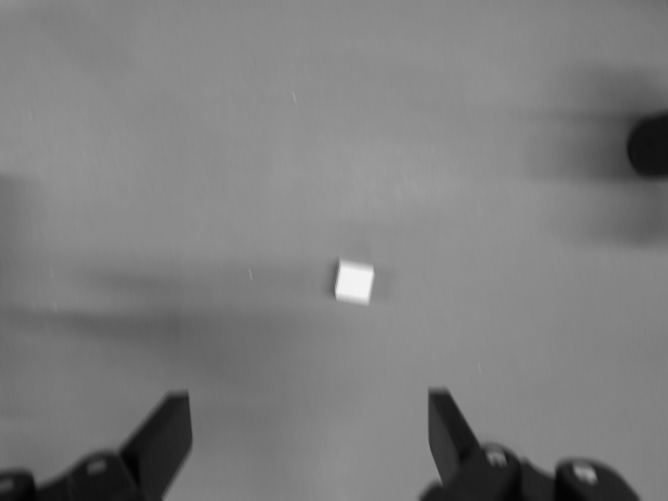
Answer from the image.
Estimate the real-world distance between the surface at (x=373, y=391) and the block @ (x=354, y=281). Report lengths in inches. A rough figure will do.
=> 8 inches
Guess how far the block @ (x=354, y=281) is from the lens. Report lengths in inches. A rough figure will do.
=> 23 inches
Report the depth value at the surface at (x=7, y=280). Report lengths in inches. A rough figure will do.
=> 25 inches
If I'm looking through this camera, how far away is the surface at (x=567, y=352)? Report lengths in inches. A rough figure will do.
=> 25 inches
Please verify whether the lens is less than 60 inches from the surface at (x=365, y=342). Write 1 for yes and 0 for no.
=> 1
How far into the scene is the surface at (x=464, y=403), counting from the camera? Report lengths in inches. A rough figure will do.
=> 26 inches
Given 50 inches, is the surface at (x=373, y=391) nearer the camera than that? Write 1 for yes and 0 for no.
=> 1
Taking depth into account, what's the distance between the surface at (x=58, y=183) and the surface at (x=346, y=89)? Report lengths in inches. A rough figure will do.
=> 18 inches
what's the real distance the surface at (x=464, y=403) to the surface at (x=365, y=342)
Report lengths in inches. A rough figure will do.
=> 8 inches
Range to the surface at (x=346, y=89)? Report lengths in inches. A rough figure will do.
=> 24 inches
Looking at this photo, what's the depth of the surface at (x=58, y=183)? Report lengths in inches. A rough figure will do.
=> 24 inches
